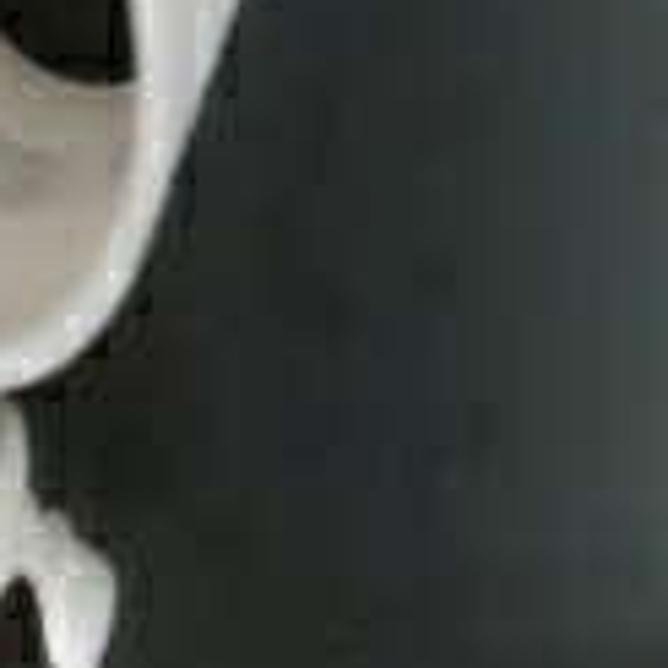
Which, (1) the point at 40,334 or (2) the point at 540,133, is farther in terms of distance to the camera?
(2) the point at 540,133

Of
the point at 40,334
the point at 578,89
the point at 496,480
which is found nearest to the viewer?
the point at 40,334

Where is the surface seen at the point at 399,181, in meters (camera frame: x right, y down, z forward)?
(0.018, -0.024, 0.238)

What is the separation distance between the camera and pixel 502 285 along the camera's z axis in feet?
0.82

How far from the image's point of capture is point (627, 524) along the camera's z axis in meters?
0.28

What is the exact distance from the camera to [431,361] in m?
0.25

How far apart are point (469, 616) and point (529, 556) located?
2.2 cm

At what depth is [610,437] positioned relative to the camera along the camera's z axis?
26.6cm

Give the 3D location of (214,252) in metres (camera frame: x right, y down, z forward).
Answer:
(-0.033, -0.013, 0.240)

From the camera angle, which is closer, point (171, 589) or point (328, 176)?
point (328, 176)

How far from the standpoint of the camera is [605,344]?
257 millimetres

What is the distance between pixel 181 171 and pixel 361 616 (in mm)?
101

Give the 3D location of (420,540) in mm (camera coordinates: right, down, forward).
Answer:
(27, 36, 272)

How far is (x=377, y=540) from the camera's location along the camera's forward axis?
0.27 meters

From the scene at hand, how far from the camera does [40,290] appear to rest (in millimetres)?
142

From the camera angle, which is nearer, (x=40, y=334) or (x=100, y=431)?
(x=40, y=334)

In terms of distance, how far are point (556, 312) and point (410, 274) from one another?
4.5cm

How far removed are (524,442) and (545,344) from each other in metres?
0.02

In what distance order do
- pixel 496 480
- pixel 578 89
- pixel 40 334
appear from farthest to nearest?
1. pixel 496 480
2. pixel 578 89
3. pixel 40 334

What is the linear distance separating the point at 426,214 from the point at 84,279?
0.13m

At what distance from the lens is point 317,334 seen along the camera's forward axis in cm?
25.0

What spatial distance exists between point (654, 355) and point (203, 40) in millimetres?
167

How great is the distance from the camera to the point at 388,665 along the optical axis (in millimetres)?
285
